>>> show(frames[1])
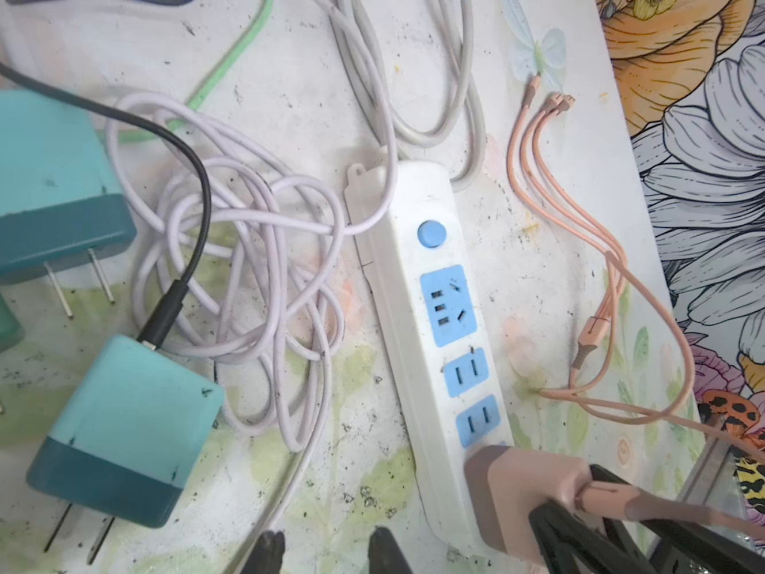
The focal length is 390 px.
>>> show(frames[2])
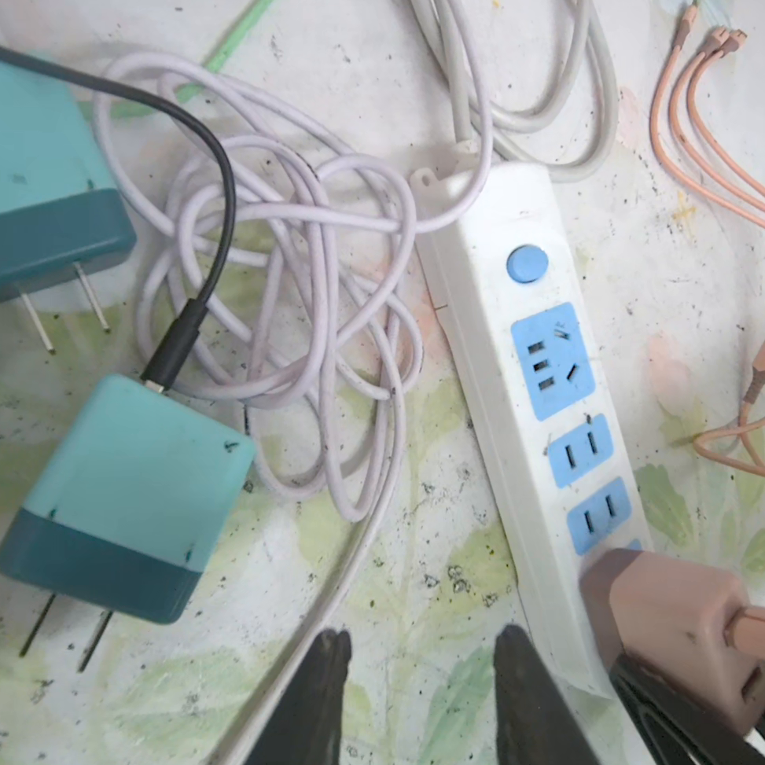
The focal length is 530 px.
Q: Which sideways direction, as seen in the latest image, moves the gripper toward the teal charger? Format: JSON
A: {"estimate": "left"}
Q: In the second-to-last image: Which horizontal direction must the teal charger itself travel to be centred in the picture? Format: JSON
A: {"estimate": "right"}
